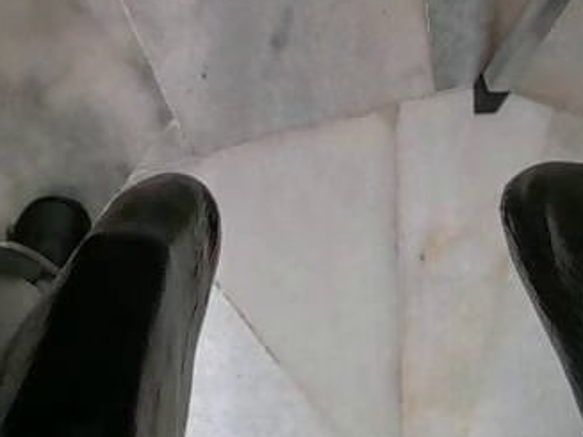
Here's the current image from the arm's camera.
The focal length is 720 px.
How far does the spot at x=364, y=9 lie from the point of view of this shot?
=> 63.4cm.
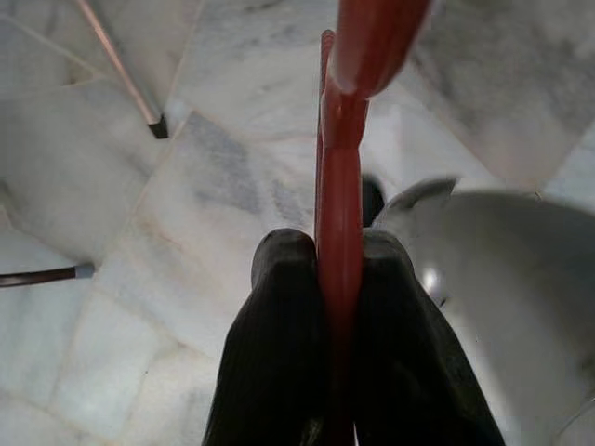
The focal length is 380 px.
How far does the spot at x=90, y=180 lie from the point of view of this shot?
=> 63.2cm.
